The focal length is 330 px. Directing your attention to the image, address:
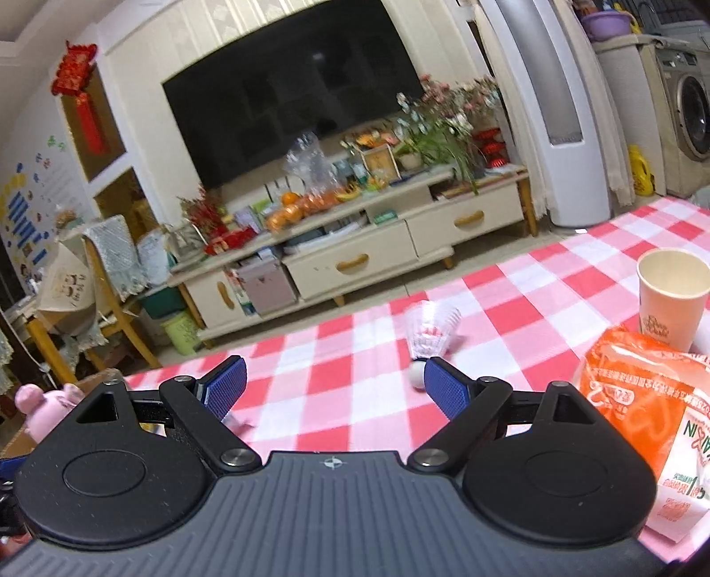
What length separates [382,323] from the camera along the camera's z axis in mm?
406

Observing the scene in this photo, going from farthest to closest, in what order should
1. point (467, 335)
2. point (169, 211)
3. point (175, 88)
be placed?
1. point (169, 211)
2. point (175, 88)
3. point (467, 335)

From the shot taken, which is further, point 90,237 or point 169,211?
point 169,211

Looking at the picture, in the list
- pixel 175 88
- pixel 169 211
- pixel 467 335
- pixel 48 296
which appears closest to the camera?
pixel 467 335

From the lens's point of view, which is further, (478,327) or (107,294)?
(107,294)

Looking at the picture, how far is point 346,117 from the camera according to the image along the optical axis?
1320 mm

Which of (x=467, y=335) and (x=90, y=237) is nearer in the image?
(x=467, y=335)

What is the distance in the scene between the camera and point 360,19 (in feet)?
3.701

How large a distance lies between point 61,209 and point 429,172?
2029 mm

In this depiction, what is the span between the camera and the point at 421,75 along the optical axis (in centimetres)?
125.6

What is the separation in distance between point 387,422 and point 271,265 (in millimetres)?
1103

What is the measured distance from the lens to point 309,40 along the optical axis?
118.1cm

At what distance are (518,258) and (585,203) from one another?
104.1 centimetres

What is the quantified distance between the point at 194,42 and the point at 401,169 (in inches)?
47.63

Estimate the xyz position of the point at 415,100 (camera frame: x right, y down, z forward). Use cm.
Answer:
(33.8, -79.7, 125.8)

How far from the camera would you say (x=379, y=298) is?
4.395ft

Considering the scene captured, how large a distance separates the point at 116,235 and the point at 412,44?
168.7 cm

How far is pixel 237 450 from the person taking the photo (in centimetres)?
6.0

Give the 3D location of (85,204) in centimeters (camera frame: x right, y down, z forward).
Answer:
(-150.7, -48.3, 155.5)

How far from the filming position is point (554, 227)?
121.9 cm

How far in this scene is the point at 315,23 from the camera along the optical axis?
1.144 metres

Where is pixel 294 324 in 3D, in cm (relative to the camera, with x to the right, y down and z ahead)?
(-17.9, 16.7, 142.7)

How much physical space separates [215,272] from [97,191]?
1.015 m
